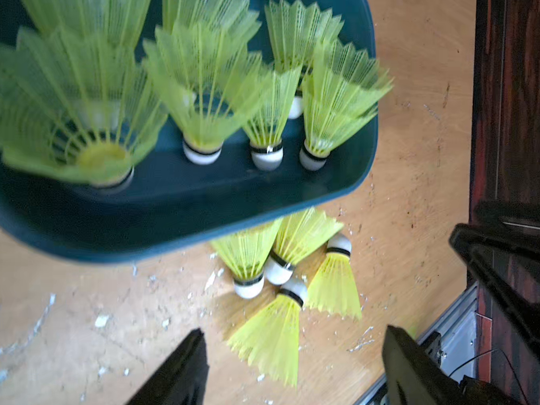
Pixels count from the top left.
Question: How far must the jaws travel forward to reach the level of the shuttlecock seen at (307, 227)? Round it.
Answer: Roughly 13 cm ahead of the tips.

Question: Left or right: which way must the jaws travel to line up with the shuttlecock seen at (307, 227)?
Answer: Right, I think.

